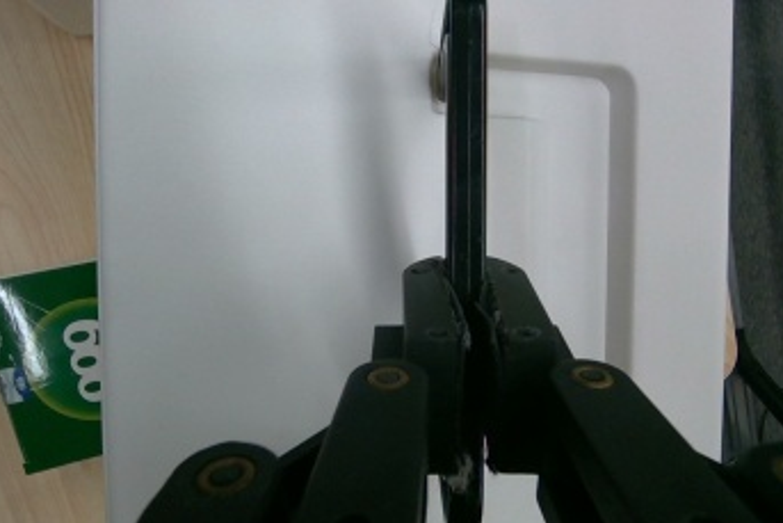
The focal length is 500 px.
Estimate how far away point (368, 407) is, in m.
0.07
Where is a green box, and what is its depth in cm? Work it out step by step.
Pixel: (35, 307)
Opposite edges: (30, 275), (65, 462)
Size in the image = √((65 - 30)² + (462 - 275)²) = 190 px
Real size ≈ 8.2 cm
Depth = focal length × real size / size in the image = 500 × 8.2 / 190 = 21.6 cm
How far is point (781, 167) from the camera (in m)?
1.18
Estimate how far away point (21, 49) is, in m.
0.26
